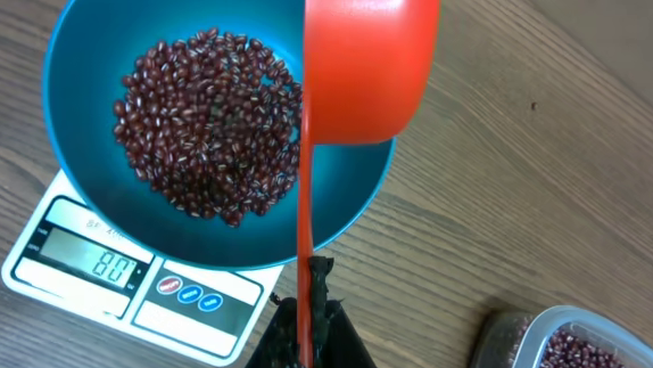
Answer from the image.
(1) From the surface at (68, 209), how far is the surface at (349, 2), in centimetres?
Solution: 21.8
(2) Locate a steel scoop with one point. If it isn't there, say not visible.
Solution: not visible
(3) Depth reading at the beans near (211, 123), in centimetres? If it isn't there, say not visible.
Solution: 22.2
(4) At which pixel can you see any tub, and how far away, in centimetres? If it isn't there, say not visible.
Solution: (505, 333), 29.6 centimeters
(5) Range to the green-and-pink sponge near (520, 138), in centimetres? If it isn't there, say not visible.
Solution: not visible
(6) What depth would a depth sensor at the camera report for the orange scoop near (370, 58), in centimetres? If it isn't there, say not visible.
Solution: 9.1
(7) Quick one: depth of the blue bowl near (73, 115), in centimetres? If it isn't there, say not visible.
Solution: 16.8
(8) What's the depth to the surface at (143, 162), in centimetres?
Solution: 20.4
